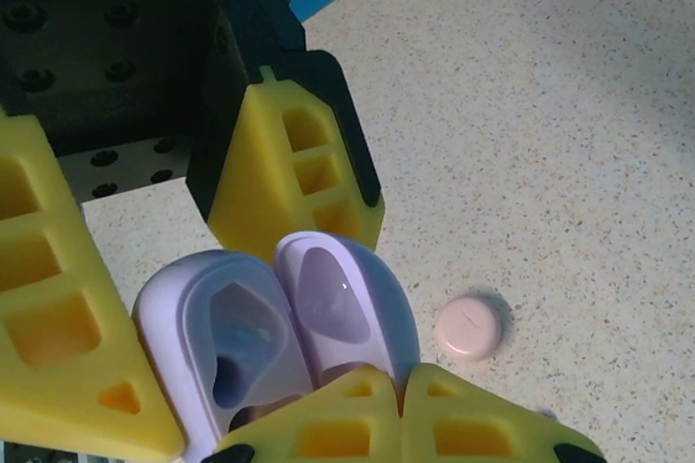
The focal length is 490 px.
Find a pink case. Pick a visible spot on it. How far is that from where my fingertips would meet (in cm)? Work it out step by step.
Where the fingertips would meet: at (402, 391), depth ~ 9.3 cm
Pink case: at (471, 324), depth ~ 35.9 cm
Forward = object depth - fingertip depth = 35.9 - 9.3 = 26.6 cm
Right of the fingertips ~ 5.6 cm
Down from the fingertips ~ 4.9 cm
Distance = sqrt(forward**2 + right**2 + down**2) = sqrt(26.6**2 + 5.6**2 + 4.9**2) = 27.6 cm
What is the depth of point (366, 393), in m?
0.08
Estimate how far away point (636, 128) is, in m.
0.41
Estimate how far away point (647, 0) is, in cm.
46.2
